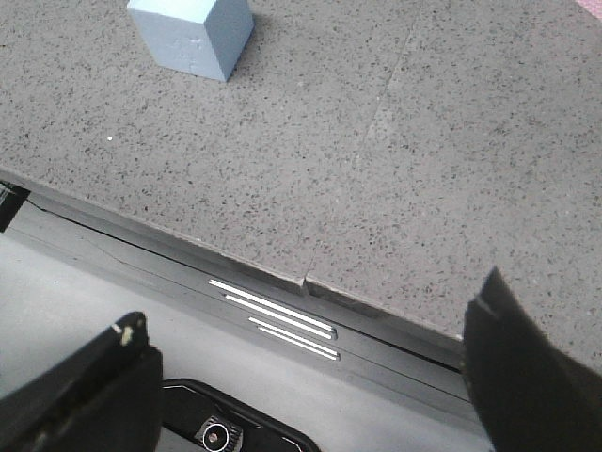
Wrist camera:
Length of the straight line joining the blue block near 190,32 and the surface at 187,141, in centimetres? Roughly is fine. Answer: Approximately 7 centimetres.
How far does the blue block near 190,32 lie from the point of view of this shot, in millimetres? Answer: Depth: 315 millimetres.
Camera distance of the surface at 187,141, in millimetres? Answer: I'd estimate 339 millimetres.
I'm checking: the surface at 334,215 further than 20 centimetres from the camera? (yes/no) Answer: Yes
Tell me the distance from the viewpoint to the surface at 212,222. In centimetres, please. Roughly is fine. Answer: Roughly 31 centimetres.
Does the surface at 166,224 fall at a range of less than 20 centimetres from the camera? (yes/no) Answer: No
